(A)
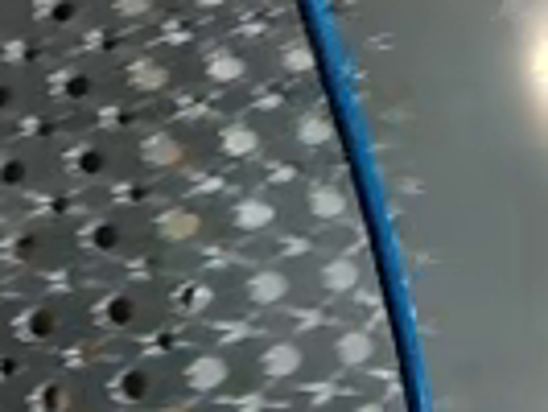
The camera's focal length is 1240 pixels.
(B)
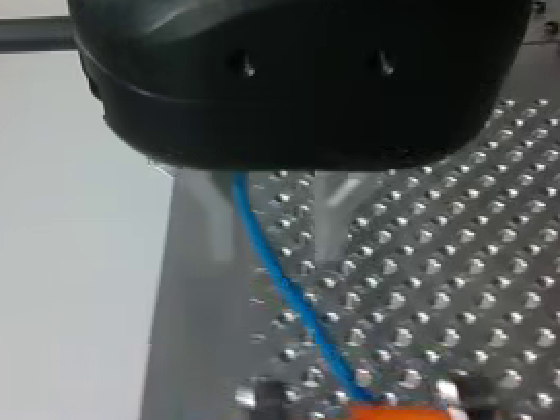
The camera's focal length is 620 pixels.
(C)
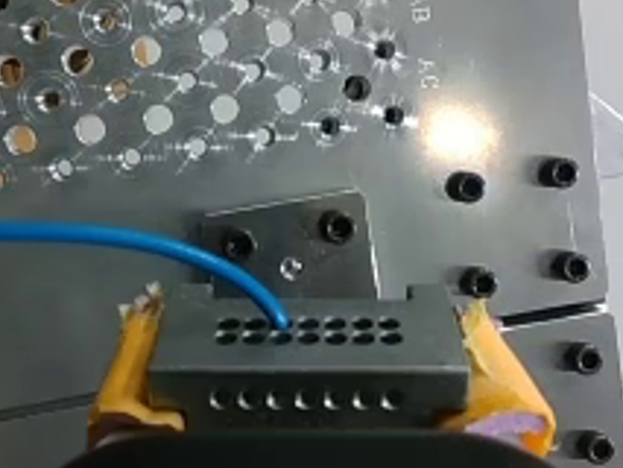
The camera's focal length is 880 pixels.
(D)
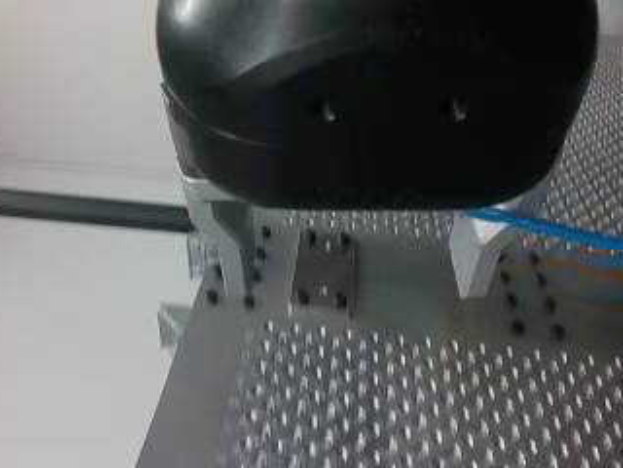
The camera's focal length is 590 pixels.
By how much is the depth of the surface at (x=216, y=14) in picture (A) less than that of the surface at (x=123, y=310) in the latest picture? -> 106.1 cm.
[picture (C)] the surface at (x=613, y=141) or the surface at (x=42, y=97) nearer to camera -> The surface at (x=42, y=97).
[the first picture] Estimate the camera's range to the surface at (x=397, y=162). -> 33.4 cm.
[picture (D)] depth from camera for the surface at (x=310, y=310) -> 46.1 cm.
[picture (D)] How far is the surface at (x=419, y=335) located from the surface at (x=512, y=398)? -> 7.9 cm.
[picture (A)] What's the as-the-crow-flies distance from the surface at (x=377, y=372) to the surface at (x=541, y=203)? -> 6.4 cm.
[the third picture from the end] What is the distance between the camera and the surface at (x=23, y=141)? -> 42.3 cm.
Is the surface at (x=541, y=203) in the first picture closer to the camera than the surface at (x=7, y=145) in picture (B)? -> Yes.
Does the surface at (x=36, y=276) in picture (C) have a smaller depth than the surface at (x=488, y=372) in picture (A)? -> Yes.
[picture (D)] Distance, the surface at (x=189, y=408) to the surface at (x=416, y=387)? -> 15.4 cm.
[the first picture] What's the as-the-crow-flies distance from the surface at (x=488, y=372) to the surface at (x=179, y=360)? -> 8.2 cm.
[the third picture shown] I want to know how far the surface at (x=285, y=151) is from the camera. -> 26.4 cm.
